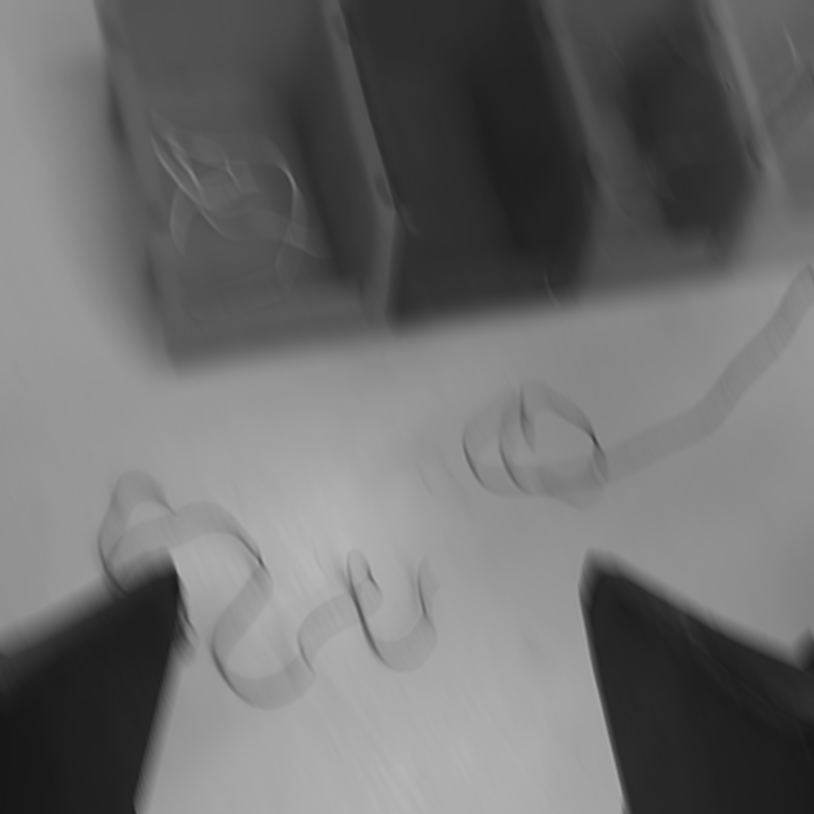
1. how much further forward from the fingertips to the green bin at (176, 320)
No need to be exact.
221 millimetres
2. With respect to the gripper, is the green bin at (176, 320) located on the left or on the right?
left
